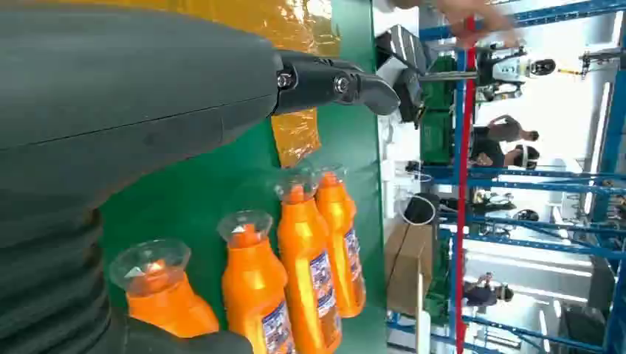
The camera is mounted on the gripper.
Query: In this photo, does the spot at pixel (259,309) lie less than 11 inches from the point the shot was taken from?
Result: no
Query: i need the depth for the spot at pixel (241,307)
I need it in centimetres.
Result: 34.2
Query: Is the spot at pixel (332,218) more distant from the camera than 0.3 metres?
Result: yes
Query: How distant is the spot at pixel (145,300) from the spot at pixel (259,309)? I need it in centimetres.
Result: 12.5
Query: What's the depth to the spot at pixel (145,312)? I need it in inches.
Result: 10.1
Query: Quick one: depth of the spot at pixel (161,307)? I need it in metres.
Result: 0.260
